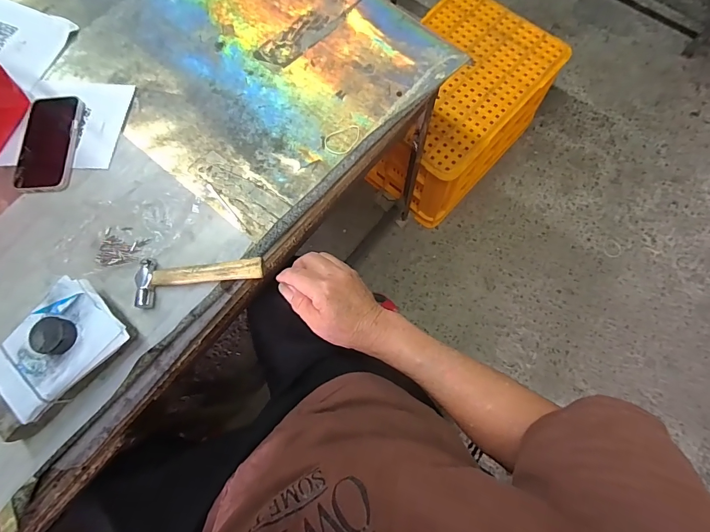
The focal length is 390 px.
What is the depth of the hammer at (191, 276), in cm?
47.3
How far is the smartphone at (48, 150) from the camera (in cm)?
54.7
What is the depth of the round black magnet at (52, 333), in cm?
41.8
